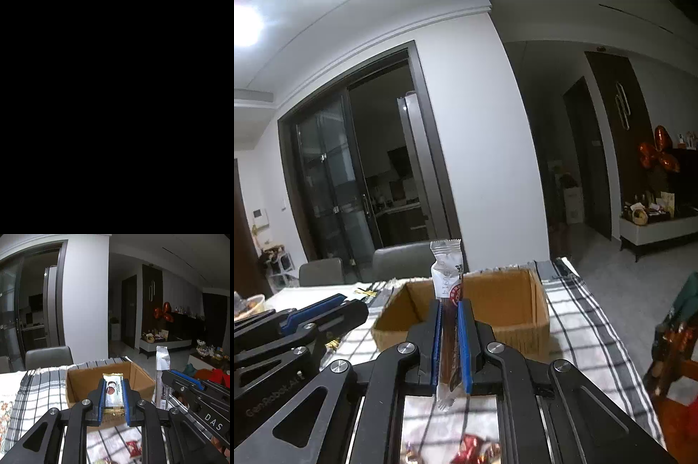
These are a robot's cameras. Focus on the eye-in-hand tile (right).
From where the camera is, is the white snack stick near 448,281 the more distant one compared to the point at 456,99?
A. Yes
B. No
B. No
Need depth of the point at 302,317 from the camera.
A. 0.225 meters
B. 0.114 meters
B. 0.114 meters
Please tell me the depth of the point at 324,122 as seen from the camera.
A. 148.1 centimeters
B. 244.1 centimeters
A. 148.1 centimeters
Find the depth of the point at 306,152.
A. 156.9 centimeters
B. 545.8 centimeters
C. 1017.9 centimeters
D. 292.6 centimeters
A. 156.9 centimeters
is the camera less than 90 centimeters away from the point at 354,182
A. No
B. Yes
A. No
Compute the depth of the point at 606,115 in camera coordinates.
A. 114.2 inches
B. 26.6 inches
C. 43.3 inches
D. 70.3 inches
D. 70.3 inches
